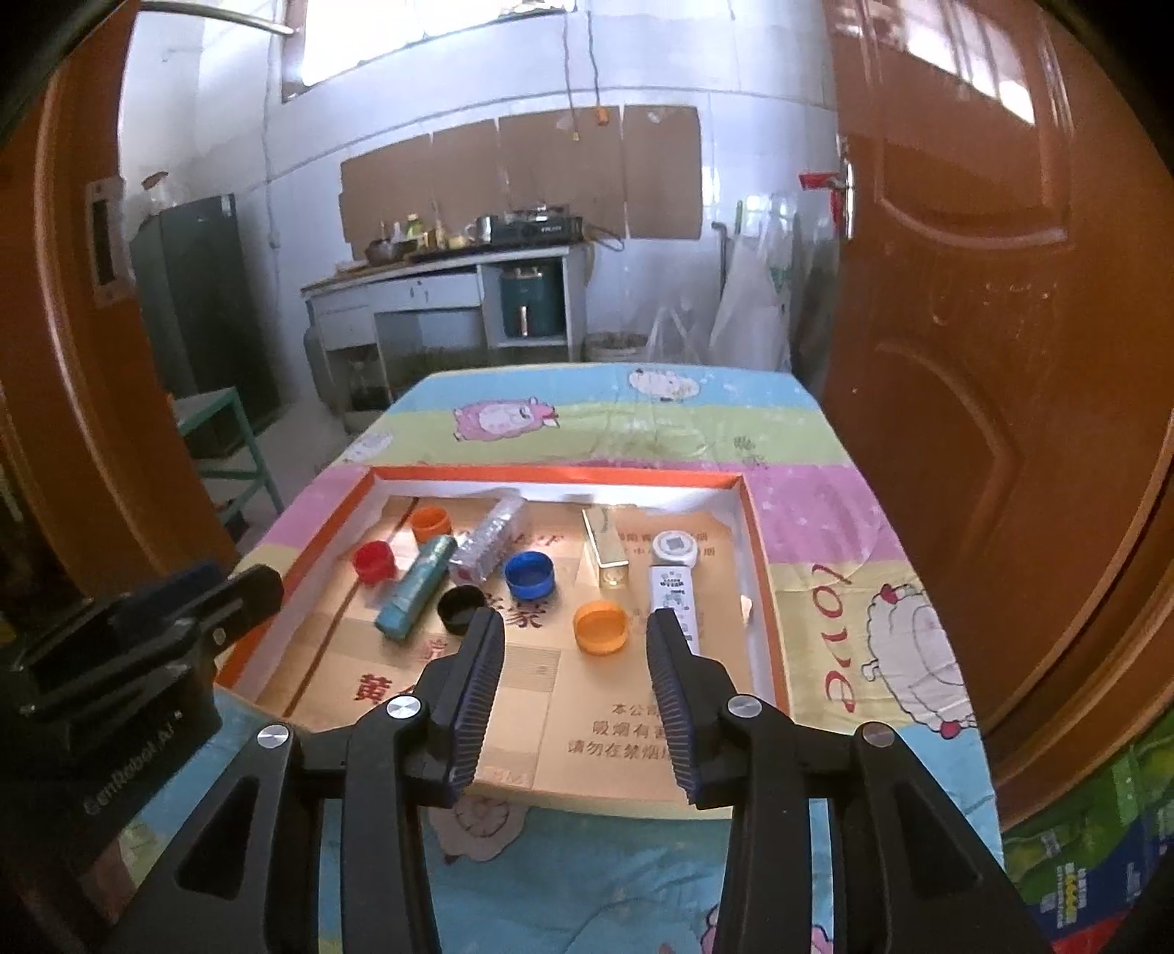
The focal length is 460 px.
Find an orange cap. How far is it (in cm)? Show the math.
Location: (601, 624)
Opposite edges: (573, 627), (626, 627)
Apparent size = 626 − 573 = 53 px
True size ≈ 2.9 cm
Depth = focal length × true size / apparent size = 460 × 2.9 / 53 = 25.2 cm
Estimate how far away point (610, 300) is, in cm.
190.4
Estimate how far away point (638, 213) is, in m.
1.704
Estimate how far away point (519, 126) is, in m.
1.513
